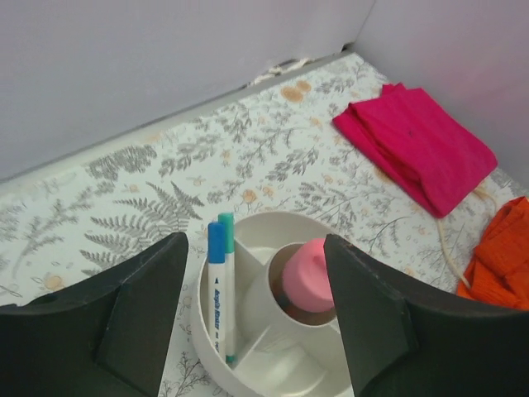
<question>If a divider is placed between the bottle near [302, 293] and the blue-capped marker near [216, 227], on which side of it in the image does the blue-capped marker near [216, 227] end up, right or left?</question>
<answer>left</answer>
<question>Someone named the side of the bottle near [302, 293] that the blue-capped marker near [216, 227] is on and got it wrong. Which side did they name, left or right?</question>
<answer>right</answer>
